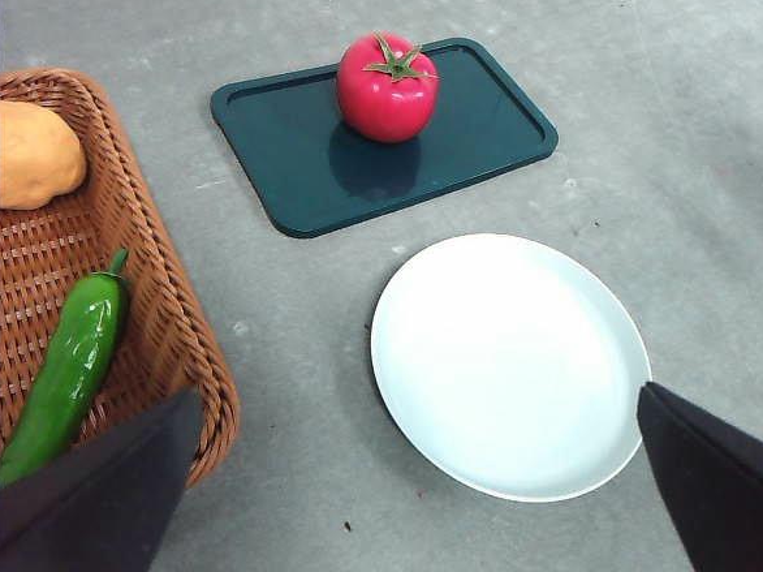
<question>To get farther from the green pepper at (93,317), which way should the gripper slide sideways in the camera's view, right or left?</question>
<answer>right</answer>
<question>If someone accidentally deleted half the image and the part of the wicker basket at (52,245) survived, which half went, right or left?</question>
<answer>right</answer>
